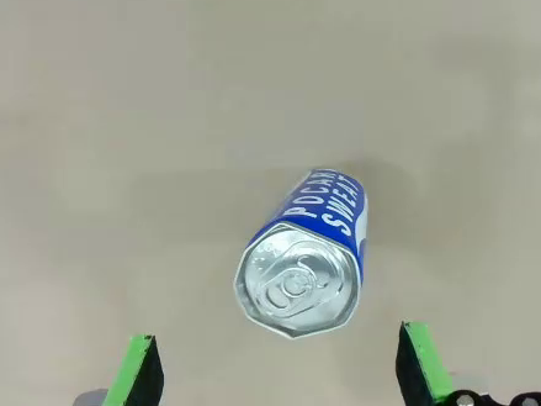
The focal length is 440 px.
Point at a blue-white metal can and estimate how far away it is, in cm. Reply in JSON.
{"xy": [298, 281], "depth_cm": 17.7}
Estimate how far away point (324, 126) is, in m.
0.290
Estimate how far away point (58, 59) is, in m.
0.334
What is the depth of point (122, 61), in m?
0.319
